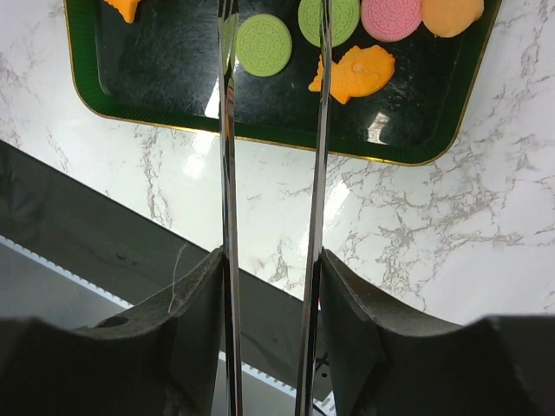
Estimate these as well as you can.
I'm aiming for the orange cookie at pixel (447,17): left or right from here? Right, no doubt.
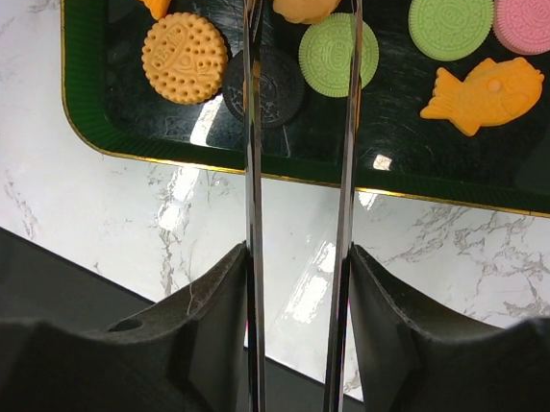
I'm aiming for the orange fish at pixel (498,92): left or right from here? Right, no doubt.
